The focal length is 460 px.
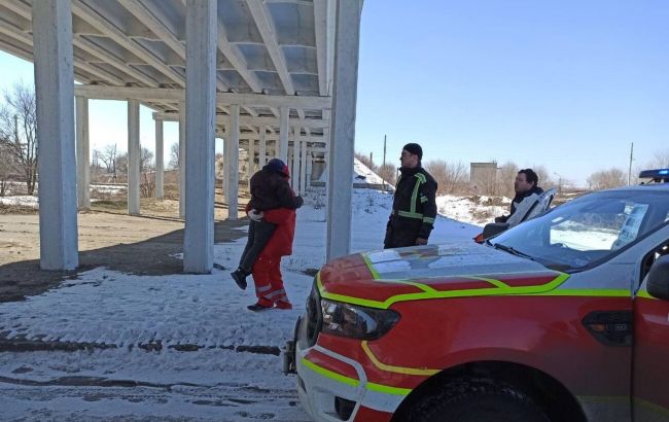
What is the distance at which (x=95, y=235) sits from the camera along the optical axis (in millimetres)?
12172

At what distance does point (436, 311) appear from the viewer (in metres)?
1.96

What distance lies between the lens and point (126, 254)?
29.8 feet

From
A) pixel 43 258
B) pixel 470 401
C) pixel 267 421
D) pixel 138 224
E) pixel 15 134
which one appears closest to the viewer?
pixel 470 401

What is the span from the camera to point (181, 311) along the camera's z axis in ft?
16.9

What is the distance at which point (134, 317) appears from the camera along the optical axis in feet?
16.1

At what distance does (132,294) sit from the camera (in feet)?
19.1

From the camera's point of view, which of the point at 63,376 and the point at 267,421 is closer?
the point at 267,421

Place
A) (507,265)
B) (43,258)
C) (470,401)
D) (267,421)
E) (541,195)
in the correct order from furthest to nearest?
(43,258) → (541,195) → (267,421) → (507,265) → (470,401)

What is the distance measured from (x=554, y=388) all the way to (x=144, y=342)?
3.61m

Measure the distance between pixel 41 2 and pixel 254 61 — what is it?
8.95m

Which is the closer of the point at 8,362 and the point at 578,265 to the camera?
the point at 578,265

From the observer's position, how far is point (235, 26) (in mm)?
12352

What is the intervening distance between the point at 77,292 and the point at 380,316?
206 inches

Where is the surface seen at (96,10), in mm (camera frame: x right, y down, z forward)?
(-5634, -4734, 10992)

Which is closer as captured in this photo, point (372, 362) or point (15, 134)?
point (372, 362)

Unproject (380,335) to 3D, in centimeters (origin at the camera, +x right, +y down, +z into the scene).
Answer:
(20, 54, 201)

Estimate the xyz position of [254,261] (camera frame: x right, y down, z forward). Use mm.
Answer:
(-875, 559, 5102)

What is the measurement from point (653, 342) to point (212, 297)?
15.9 feet

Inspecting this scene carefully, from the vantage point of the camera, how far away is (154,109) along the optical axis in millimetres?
24625

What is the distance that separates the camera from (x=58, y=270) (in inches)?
283

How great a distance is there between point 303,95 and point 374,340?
18.3 metres

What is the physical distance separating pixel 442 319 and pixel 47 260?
23.6 feet
